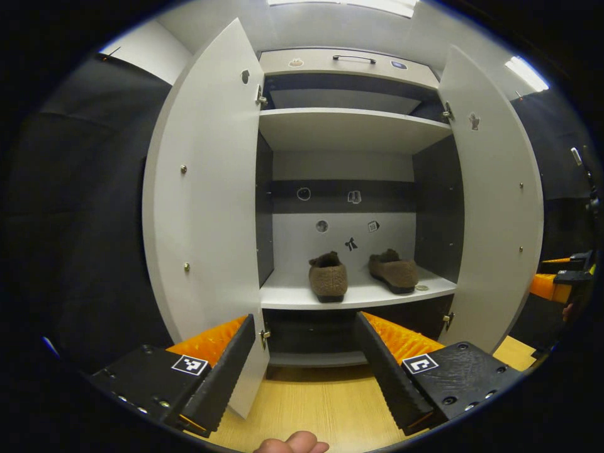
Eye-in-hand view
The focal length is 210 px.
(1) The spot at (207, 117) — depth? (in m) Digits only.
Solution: 0.170
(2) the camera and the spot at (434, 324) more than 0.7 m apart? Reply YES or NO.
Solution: NO
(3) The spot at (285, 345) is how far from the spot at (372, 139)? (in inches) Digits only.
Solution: 26.0
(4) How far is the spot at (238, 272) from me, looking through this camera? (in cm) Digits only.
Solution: 28.1
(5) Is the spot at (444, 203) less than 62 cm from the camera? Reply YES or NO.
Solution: YES
